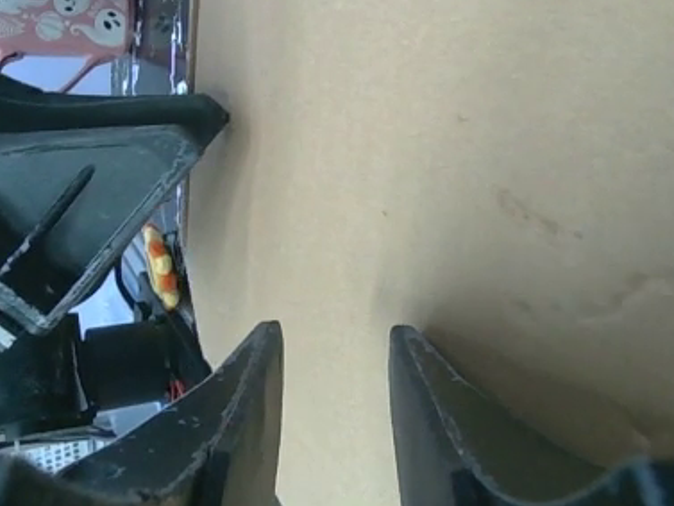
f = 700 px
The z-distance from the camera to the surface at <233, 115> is 235 mm.
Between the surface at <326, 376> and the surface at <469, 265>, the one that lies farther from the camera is the surface at <326, 376>.
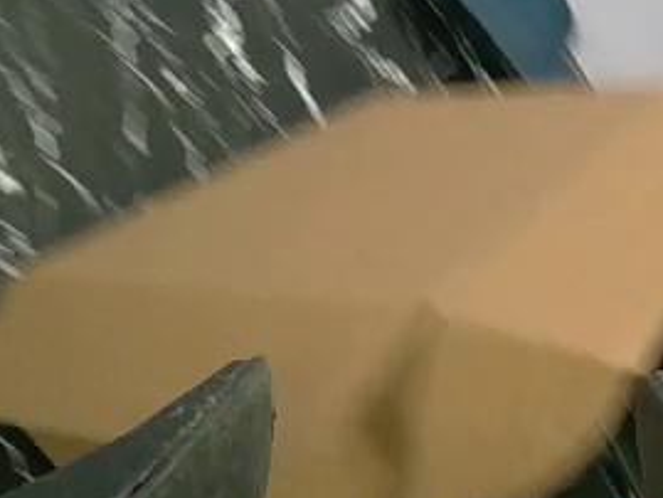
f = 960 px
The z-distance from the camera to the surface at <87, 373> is 325 mm.
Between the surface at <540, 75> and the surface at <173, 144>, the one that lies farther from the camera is the surface at <540, 75>.
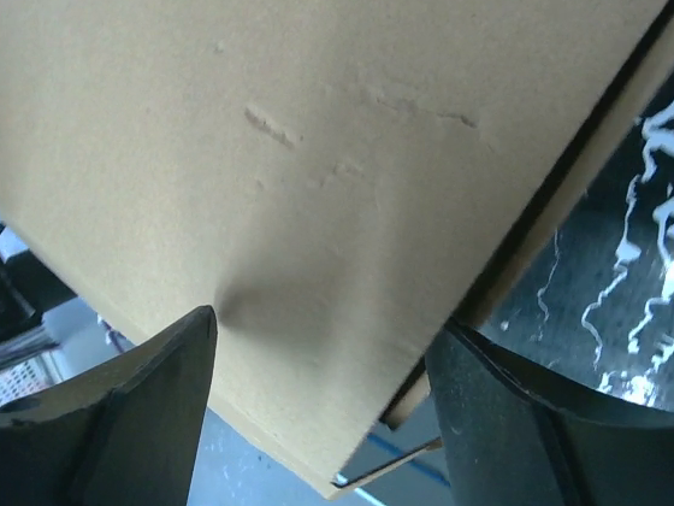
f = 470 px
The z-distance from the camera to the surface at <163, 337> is 111 mm.
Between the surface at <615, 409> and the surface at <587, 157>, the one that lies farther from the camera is the surface at <587, 157>.
